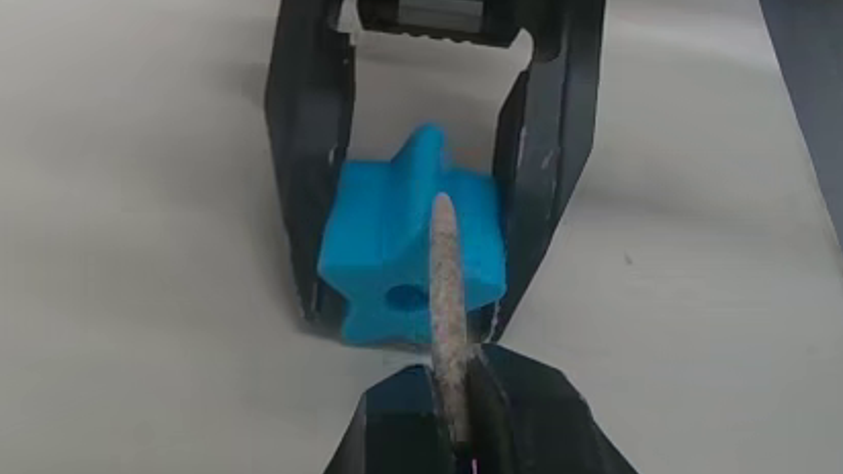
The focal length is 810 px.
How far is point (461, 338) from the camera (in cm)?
9.7
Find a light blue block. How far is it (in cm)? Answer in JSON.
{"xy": [375, 238], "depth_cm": 14.8}
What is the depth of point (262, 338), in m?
0.155
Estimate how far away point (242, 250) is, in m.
0.169
